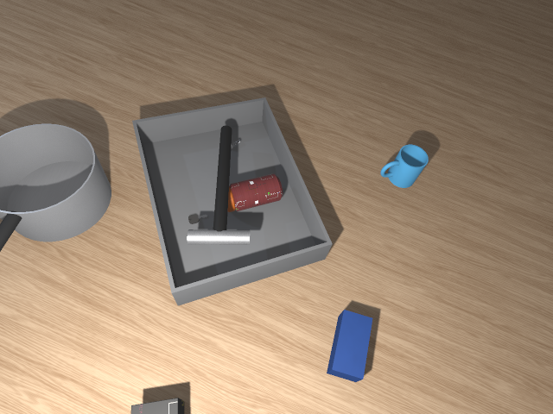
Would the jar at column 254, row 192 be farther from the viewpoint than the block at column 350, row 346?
Yes.

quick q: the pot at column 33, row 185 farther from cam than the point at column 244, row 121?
No.

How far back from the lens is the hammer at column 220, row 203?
72.8 cm.

